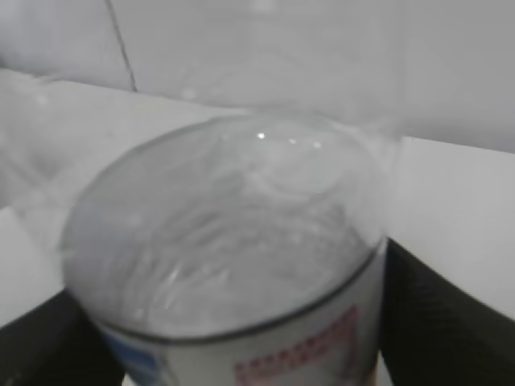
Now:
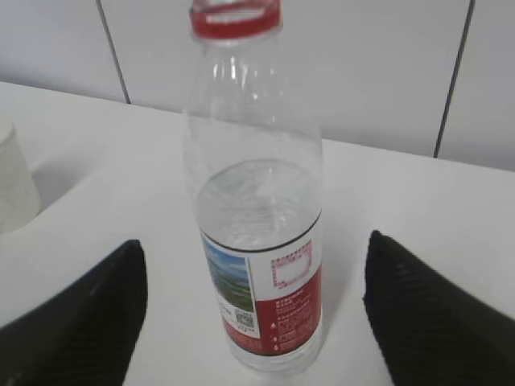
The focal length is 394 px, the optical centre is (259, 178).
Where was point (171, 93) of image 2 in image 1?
[180, 78]
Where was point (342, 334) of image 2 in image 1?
out of view
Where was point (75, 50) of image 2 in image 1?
[74, 29]
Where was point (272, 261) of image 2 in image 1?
[237, 367]
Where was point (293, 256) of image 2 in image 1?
[302, 351]
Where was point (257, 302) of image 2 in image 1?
out of view
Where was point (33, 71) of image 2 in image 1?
[35, 59]
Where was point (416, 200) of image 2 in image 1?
out of view
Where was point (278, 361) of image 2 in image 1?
out of view
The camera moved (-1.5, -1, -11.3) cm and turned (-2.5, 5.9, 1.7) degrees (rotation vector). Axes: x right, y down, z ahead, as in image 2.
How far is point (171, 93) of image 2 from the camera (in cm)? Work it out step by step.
In image 1: (180, 78)
Lens distortion: small
Without the rotation = (180, 78) rotated by (2.5, -5.9, -1.7) degrees = (132, 60)
Parallax in x = 132 − 171 = -39 px
Pixels from centre = 132 − 259 = -127 px
Depth = (focal length × move right − pixels from centre × move ahead) / parallax = (394 × (-1.5) − (-127) × (-11.3)) / (-39) = (-591 − 1435.1) / (-39) = -2026.1 / (-39) = 52.0 cm
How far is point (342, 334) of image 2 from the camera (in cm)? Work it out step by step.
In image 1: out of view, so can't triangulate
Estimated depth ≈ 26.6 cm
